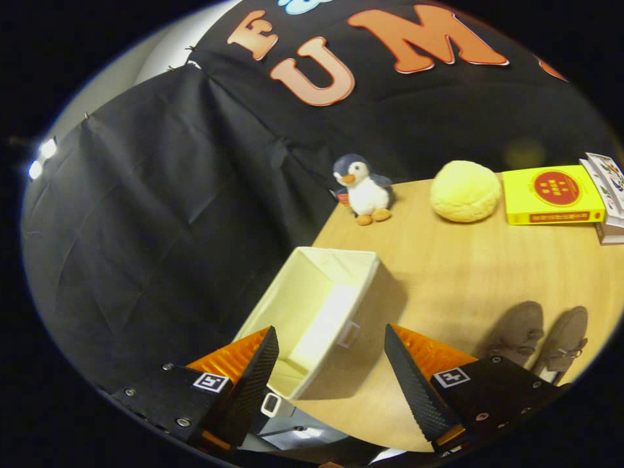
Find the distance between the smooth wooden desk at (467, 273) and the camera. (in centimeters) 32.8
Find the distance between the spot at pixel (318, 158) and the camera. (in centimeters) 98.4
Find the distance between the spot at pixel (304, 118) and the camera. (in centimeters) 80.5
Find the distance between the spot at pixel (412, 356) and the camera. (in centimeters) 8.7
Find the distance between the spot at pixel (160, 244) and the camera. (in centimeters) 72.1
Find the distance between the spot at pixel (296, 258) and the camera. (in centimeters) 42.3
